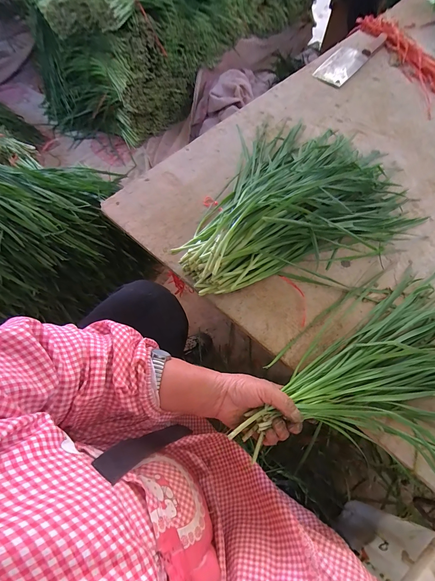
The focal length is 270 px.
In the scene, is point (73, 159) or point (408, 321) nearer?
point (408, 321)

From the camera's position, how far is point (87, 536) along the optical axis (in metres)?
0.146

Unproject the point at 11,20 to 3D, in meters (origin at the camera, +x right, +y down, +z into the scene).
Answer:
(-1.039, -1.352, 1.550)

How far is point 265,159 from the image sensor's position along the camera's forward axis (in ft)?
1.914

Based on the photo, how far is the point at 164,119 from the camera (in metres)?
1.172

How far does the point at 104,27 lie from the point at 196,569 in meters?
1.236

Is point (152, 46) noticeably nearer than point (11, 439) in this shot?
No

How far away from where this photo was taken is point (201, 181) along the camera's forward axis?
571mm

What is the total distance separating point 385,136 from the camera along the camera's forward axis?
645 mm

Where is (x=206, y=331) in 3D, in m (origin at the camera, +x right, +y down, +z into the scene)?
(-0.031, 0.132, 0.812)

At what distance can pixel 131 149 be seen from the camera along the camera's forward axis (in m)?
1.167

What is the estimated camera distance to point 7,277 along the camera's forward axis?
1.900ft

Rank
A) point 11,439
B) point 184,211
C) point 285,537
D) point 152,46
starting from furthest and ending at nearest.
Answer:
point 152,46
point 184,211
point 285,537
point 11,439

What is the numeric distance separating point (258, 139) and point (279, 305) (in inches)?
15.67

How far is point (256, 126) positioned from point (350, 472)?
870 mm

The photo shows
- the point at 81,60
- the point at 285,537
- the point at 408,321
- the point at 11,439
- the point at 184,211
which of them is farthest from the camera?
the point at 81,60

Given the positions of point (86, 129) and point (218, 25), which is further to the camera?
point (86, 129)

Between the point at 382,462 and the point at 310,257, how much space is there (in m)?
0.602

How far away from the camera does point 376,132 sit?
2.128ft

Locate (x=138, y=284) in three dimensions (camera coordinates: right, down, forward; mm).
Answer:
(-111, -4, 391)

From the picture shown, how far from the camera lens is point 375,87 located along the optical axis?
73.1 cm

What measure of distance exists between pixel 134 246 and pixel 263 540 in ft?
2.443

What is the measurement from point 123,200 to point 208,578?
56.6 centimetres
